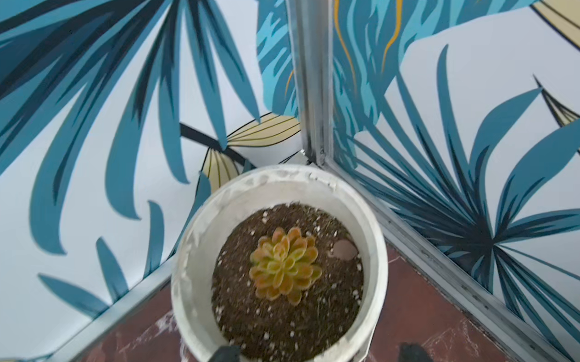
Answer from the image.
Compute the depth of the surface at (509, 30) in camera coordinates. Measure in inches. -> The depth is 7.9 inches.
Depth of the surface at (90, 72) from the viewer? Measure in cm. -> I'd say 25.0 centimeters.
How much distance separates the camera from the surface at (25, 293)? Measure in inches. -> The camera is 12.6 inches from the surface at (25, 293).
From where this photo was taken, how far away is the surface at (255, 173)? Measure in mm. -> 292 millimeters, roughly.
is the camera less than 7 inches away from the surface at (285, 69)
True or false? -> False
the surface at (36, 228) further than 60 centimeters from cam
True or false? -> False
